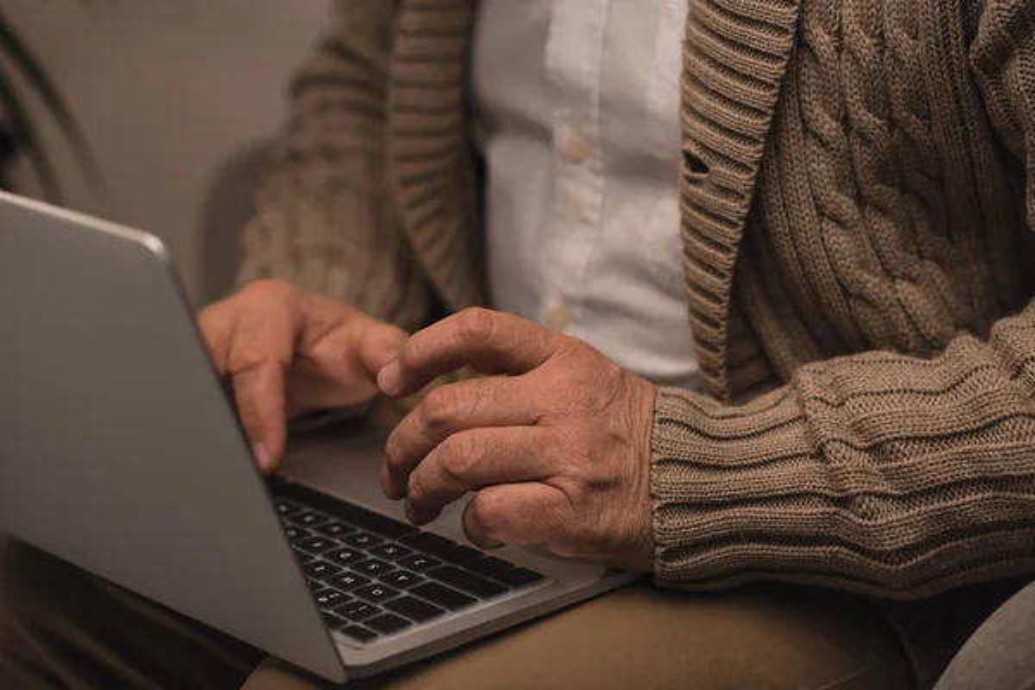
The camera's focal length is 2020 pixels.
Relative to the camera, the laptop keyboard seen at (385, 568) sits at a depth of 1011 mm.
